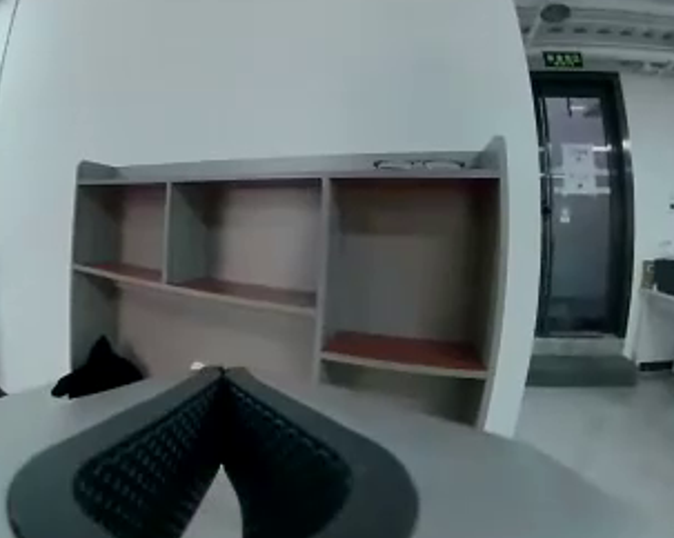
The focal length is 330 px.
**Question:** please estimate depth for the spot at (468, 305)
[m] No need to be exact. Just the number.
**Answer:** 0.61

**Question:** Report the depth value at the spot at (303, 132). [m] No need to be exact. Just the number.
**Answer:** 0.63

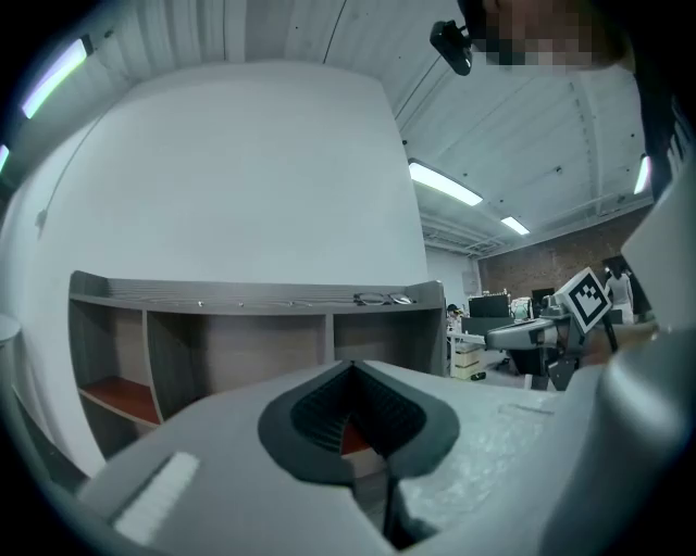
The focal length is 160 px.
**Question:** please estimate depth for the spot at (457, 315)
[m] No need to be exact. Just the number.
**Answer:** 2.54

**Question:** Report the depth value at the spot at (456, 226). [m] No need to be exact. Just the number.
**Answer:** 2.93

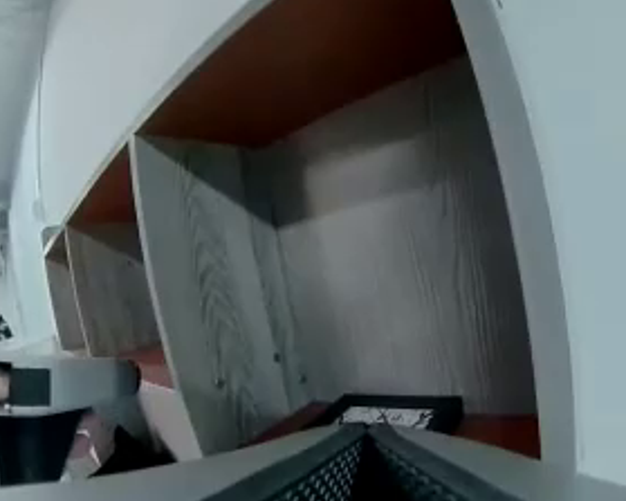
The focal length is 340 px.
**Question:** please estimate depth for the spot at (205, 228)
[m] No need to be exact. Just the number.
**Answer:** 0.29

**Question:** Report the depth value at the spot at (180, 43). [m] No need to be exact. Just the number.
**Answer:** 0.45

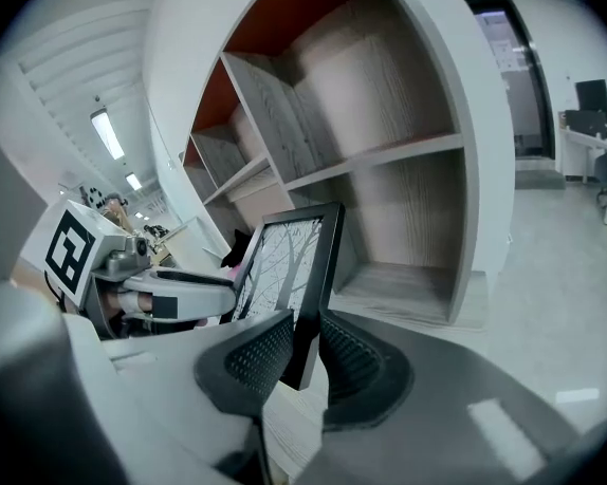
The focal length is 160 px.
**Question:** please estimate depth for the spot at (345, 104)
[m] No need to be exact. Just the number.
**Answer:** 0.22

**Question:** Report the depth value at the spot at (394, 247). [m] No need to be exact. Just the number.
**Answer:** 0.34

